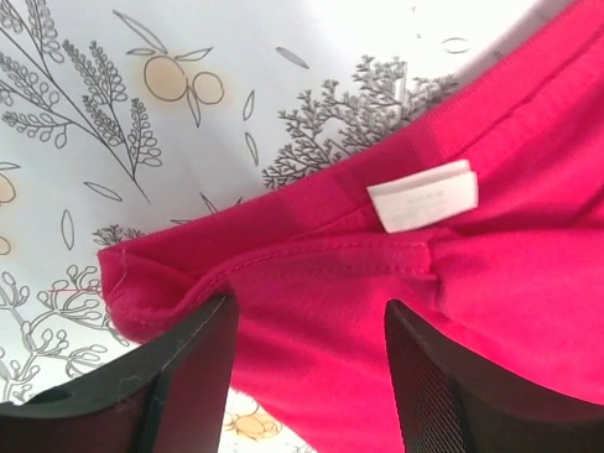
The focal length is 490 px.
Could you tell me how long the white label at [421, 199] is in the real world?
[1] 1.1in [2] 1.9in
[1]
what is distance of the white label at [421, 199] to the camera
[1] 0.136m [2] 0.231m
[1]
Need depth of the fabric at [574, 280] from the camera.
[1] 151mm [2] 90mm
[1]
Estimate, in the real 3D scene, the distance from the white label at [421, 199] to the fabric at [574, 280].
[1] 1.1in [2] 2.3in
[2]
